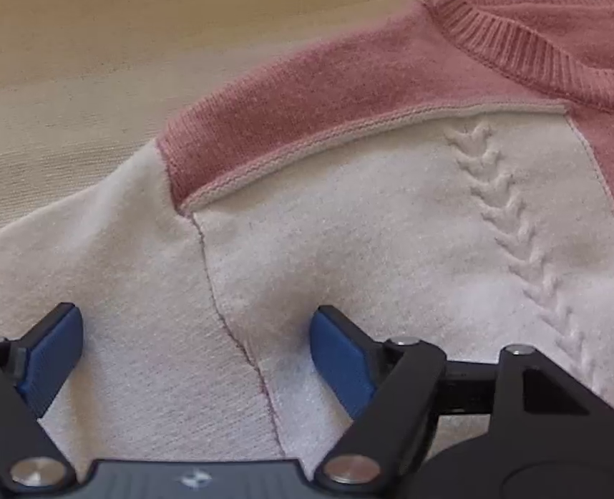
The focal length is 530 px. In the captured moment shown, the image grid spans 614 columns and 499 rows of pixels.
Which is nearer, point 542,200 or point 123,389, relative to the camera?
point 123,389

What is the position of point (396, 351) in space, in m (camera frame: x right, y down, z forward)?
(0.020, 0.023, 0.116)

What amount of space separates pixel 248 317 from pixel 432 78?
4.76 inches

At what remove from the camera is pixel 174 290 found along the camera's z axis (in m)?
0.159

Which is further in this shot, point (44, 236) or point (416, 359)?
point (44, 236)

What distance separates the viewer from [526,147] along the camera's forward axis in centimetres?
20.1

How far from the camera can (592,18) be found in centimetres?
23.7

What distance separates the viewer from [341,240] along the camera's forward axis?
0.564 feet

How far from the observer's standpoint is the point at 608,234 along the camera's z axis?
0.626ft

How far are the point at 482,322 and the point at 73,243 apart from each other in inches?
5.26

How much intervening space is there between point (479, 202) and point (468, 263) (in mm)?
27

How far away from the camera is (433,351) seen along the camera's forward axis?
0.367ft

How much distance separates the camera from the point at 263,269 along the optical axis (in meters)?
0.165

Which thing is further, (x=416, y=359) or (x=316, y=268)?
(x=316, y=268)

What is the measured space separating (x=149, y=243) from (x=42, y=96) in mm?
85

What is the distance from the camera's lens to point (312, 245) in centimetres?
17.0

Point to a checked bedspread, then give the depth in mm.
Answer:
(73,49), 201 mm

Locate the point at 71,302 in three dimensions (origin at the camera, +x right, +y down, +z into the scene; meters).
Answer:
(-0.072, 0.018, 0.154)
